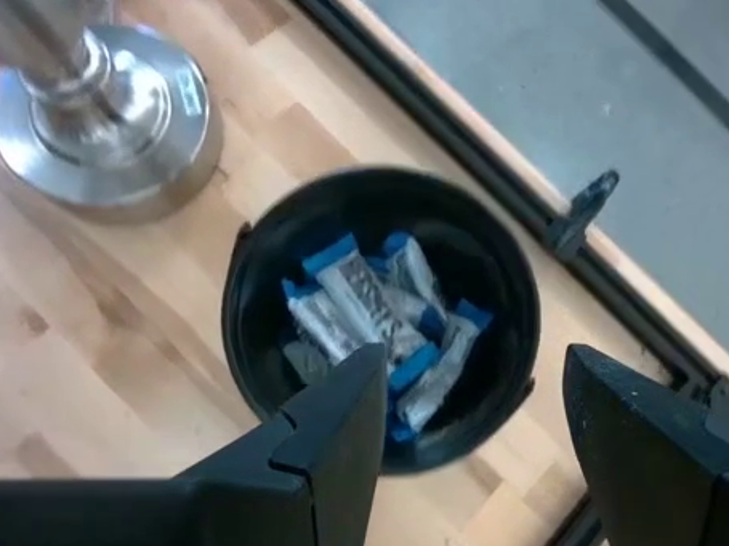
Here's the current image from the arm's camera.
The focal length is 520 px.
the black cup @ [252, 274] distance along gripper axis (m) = 0.145
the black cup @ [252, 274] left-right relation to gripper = left
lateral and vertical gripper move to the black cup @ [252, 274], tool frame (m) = left: 0.103, down: 0.030
